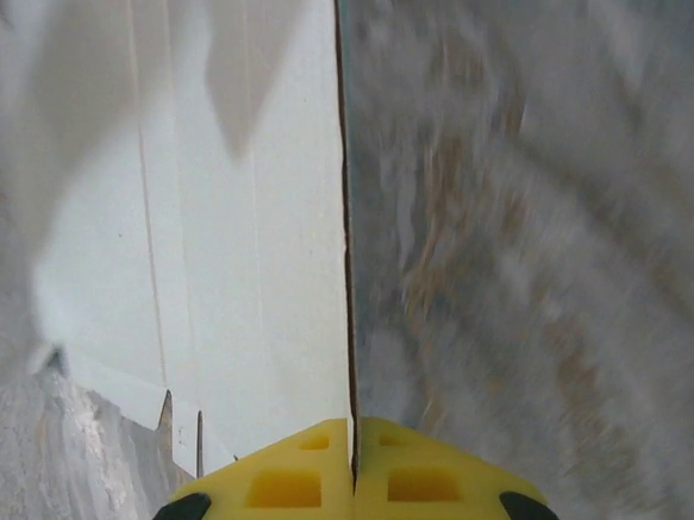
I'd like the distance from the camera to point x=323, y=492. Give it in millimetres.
approx. 67 mm
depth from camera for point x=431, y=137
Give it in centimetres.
approx. 34.6 cm
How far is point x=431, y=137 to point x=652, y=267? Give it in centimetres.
approx. 17.7 cm
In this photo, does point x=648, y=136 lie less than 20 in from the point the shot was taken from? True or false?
true
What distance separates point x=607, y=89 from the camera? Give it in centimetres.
approx. 35.0 cm
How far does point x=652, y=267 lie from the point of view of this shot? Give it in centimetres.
approx. 31.1 cm
